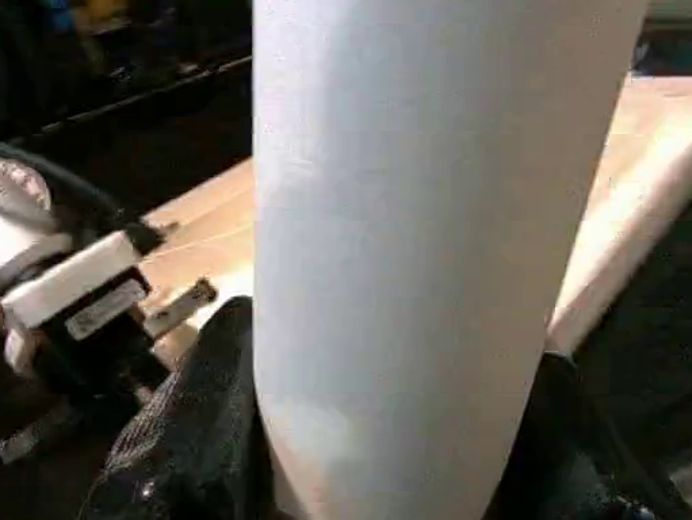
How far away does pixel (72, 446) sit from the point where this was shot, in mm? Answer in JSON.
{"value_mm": 245}
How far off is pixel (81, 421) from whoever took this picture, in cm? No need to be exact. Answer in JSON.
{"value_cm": 26}
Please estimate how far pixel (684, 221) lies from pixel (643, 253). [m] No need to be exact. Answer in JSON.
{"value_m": 0.05}
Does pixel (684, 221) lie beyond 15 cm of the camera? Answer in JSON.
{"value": true}
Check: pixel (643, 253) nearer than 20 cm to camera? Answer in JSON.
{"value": false}
